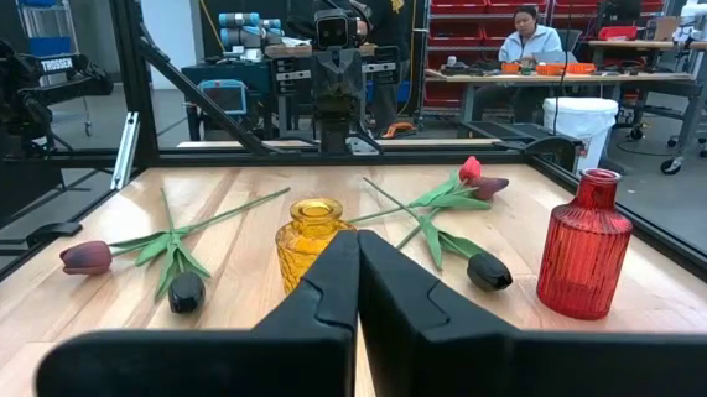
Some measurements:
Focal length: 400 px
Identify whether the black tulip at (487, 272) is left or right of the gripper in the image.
right
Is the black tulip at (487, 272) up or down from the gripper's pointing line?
down
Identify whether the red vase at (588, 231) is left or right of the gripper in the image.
right
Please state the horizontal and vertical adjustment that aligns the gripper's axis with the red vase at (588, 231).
20.9 cm to the right, then 10.1 cm down
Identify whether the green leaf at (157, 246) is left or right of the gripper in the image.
left
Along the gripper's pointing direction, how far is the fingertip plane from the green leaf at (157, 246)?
~30.6 cm
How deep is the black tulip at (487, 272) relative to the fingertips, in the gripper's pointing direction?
~22.4 cm
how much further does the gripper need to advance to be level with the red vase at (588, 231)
~19.4 cm
